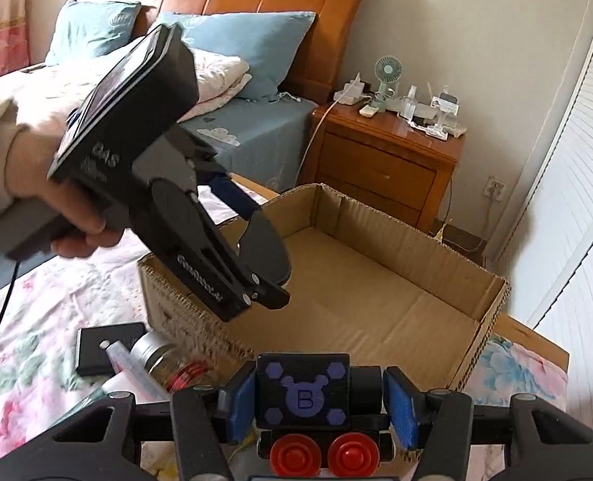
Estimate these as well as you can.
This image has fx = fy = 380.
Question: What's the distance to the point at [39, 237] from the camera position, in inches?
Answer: I'd estimate 8.0 in.

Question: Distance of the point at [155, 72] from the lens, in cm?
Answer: The depth is 14.9 cm.

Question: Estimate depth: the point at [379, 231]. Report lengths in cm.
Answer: I'd estimate 43.3 cm.

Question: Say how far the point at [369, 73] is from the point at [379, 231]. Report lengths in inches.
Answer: Straight line: 46.2 in.

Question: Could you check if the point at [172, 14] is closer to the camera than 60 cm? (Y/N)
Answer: N

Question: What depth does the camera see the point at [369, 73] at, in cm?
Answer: The camera is 139.4 cm from the point at [369, 73].

